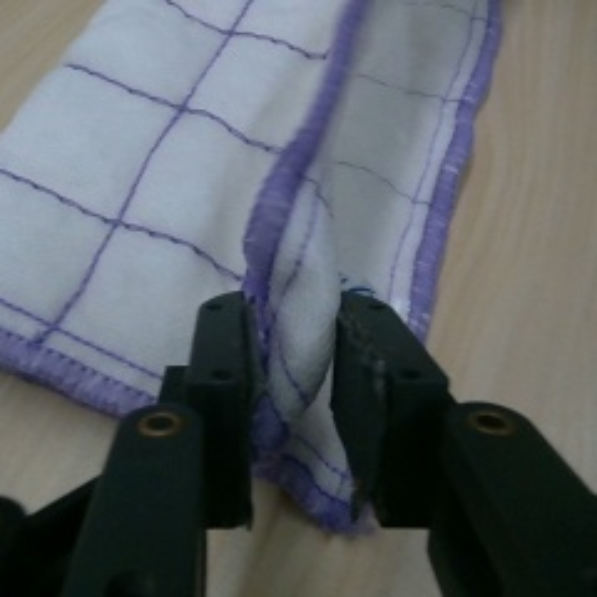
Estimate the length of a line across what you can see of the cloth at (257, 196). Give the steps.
Physical span ≈ 13.5 cm
Edges: (31, 96), (436, 275)
Apparent span = √((436 - 31)² + (275 - 96)²) = 443 px
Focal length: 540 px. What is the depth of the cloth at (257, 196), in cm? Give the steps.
Distance from the camera = focal length · physical span / apparent span = 540 · 13.5 / 443 = 16.5 cm
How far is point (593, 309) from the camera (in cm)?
13.7
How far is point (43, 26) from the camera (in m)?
0.200
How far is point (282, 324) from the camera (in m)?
0.098
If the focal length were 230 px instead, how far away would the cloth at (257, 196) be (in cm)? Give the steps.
Distance from the camera = focal length · physical span / apparent span = 230 · 13.5 / 443 = 7.0 cm
